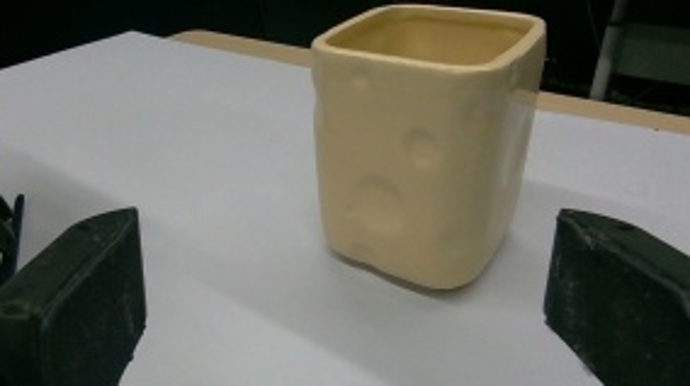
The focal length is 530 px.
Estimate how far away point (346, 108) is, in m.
0.22
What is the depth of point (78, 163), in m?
0.38
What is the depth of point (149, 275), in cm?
27.5
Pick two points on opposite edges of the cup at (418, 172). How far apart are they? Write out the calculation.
Physical size ≈ 13.2 cm
Edge pixels: (409, 280), (432, 7)
Size in the image = √((432 - 409)² + (280 - 7)²) = 274 px
